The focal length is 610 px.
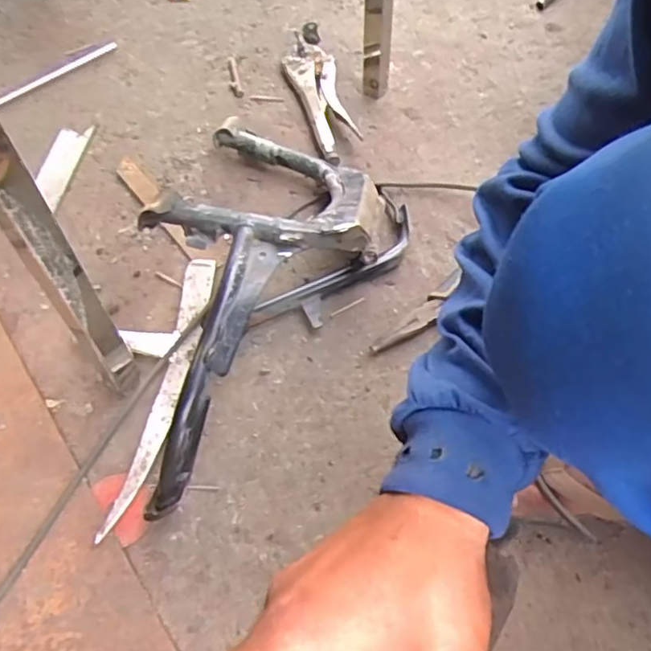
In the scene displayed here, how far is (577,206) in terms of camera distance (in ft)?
0.537

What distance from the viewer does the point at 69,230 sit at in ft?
2.159

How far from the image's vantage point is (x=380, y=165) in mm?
705

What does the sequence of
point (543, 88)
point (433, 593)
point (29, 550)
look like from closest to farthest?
1. point (433, 593)
2. point (29, 550)
3. point (543, 88)

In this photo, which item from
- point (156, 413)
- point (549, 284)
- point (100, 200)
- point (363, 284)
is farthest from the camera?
point (100, 200)

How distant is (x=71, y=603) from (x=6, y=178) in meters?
0.323

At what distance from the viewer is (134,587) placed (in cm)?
47.5

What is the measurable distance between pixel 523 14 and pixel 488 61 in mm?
115

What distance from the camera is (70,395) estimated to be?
56.4 cm

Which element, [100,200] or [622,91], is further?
[100,200]

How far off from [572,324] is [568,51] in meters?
0.767

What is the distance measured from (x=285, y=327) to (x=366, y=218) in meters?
0.130

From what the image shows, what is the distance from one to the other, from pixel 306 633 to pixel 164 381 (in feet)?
1.223

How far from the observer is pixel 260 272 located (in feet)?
1.721

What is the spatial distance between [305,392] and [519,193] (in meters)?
0.313

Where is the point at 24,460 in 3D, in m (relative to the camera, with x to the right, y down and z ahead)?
(-0.259, 0.116, 0.526)

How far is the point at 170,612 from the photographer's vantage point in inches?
18.45

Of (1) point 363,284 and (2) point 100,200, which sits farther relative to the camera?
(2) point 100,200

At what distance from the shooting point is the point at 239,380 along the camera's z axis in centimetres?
56.8

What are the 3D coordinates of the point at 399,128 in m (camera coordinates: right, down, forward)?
(0.089, -0.236, 0.732)

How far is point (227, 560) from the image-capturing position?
48.8 cm

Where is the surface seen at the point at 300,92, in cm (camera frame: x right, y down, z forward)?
(-3.0, -28.6, 75.2)

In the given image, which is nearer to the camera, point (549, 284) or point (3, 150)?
point (549, 284)
